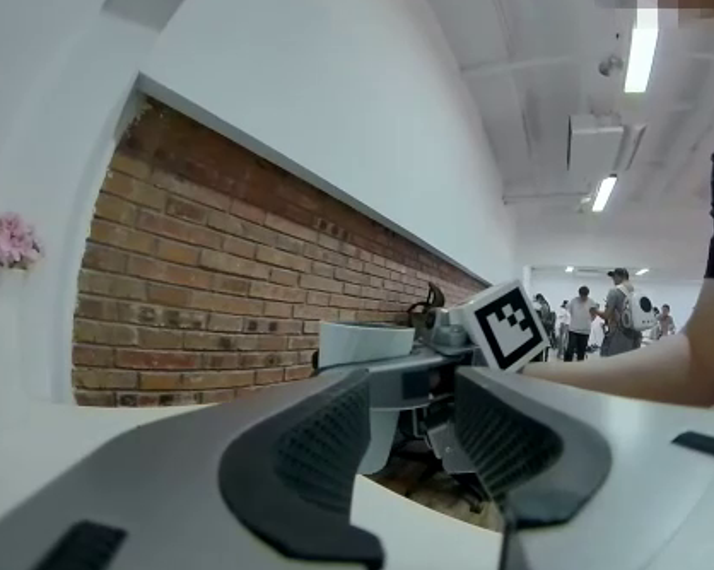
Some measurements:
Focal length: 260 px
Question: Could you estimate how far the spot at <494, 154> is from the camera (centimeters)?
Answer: Close to 260.4 cm.

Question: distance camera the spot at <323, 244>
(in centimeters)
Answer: 99.9 cm.

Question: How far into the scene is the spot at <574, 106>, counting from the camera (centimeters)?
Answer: Roughly 162.7 cm.

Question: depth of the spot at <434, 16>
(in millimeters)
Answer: Depth: 1191 mm.

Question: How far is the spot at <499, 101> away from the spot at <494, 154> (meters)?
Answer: ~0.877 m

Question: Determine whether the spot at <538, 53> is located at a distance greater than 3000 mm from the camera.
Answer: Nope

